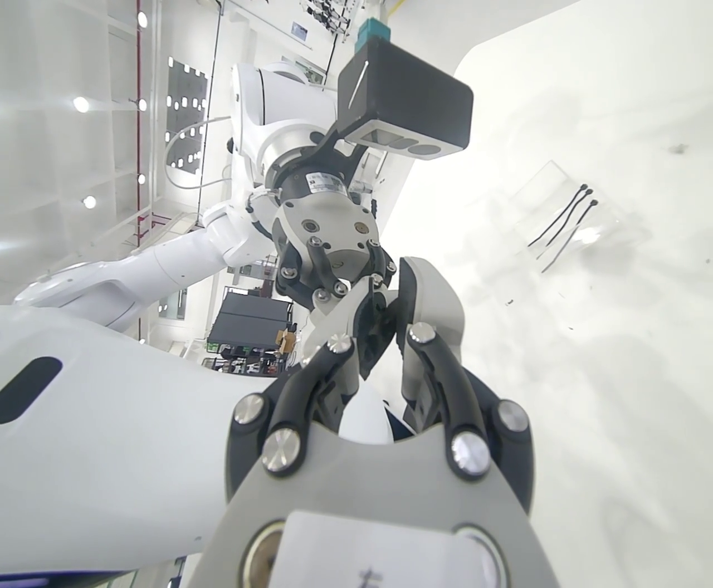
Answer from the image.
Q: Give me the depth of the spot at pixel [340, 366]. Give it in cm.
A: 7.1
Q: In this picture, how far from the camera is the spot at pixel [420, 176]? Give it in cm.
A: 61.5
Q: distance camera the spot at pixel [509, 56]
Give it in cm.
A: 43.9
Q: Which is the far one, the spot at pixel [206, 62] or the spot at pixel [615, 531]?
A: spot at pixel [206, 62]
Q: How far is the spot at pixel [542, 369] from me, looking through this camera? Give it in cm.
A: 27.5
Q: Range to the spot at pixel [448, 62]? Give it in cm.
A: 207.0
